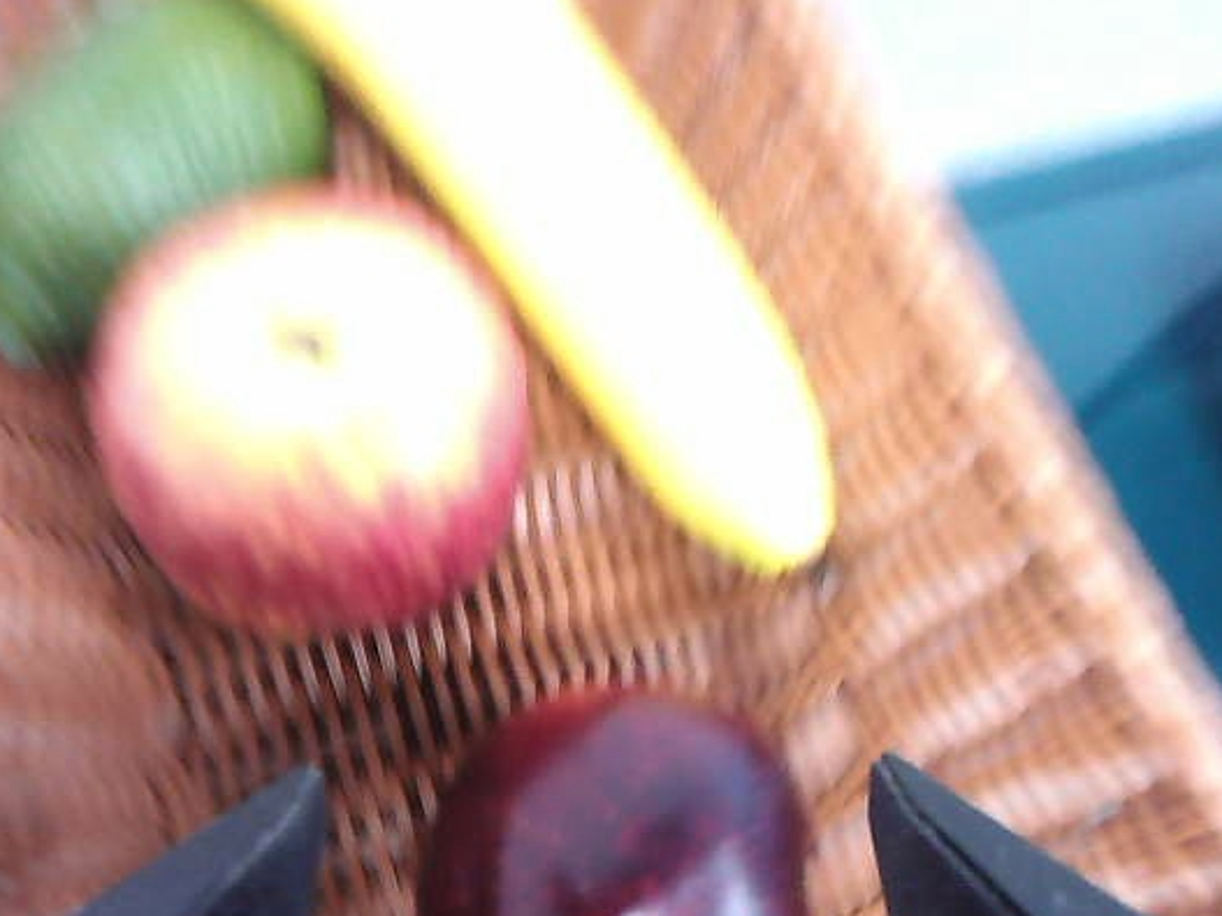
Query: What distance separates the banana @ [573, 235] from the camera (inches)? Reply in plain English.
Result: From where the picture was taken, the banana @ [573, 235] is about 7.6 in away.
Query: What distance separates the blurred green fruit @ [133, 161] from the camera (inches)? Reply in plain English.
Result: From where the picture was taken, the blurred green fruit @ [133, 161] is about 7.2 in away.
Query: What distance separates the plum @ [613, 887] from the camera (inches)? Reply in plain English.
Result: From where the picture was taken, the plum @ [613, 887] is about 5.5 in away.
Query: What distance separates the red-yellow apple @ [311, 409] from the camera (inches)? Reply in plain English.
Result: From where the picture was taken, the red-yellow apple @ [311, 409] is about 6.0 in away.
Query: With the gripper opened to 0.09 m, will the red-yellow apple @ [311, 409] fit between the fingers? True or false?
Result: True.
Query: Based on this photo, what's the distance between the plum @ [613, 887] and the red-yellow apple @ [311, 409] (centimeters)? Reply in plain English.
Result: The Euclidean distance from the plum @ [613, 887] to the red-yellow apple @ [311, 409] measures 7.9 cm.
